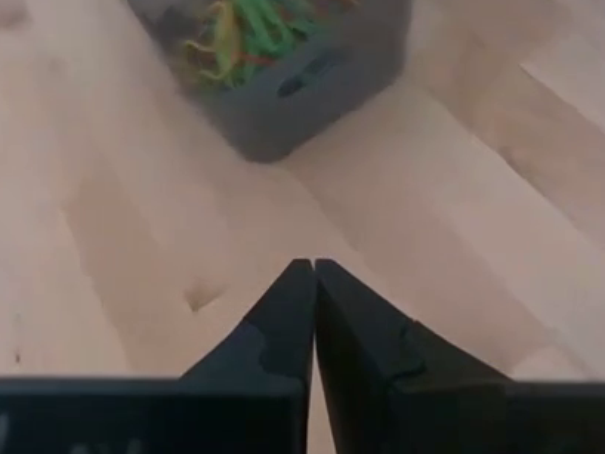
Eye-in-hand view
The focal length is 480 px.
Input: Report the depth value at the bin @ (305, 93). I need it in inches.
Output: Somewhere near 10.0 inches.
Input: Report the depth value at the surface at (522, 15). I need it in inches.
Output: Somewhere near 11.6 inches.
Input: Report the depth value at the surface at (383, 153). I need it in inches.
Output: Somewhere near 11.1 inches.
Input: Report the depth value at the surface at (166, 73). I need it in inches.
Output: Somewhere near 13.5 inches.
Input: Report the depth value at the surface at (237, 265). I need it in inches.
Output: Somewhere near 10.8 inches.
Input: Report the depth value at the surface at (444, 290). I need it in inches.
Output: Somewhere near 9.7 inches.
